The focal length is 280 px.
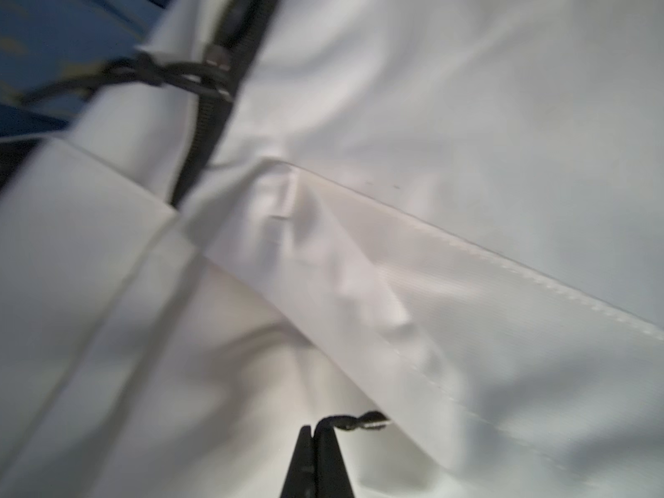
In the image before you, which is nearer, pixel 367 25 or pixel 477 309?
pixel 477 309

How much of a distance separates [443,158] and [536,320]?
0.229 ft

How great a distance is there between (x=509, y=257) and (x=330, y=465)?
9.5 cm

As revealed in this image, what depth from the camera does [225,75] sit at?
12.8 centimetres

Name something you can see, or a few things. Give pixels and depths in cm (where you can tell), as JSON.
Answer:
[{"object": "blurred slider", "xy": [216, 61], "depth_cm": 12.8}, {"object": "dark zipper track", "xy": [198, 137], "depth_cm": 12.6}, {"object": "thin black pull cord", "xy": [357, 420]}]

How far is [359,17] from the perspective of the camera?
13.9cm

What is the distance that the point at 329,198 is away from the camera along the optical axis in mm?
126

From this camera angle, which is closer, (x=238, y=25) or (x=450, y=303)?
(x=450, y=303)

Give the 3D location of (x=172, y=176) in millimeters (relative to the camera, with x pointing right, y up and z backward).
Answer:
(-73, 30, -124)

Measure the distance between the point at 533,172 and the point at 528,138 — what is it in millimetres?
15

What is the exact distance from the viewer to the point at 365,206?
125 mm

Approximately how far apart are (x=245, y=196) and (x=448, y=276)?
9.1 cm

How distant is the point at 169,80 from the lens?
0.125 m

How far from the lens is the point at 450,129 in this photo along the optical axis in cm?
12.9

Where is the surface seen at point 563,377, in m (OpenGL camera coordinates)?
(0.080, -0.042, -0.100)

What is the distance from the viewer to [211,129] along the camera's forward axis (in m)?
0.127

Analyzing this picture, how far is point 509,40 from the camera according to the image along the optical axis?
0.137 m
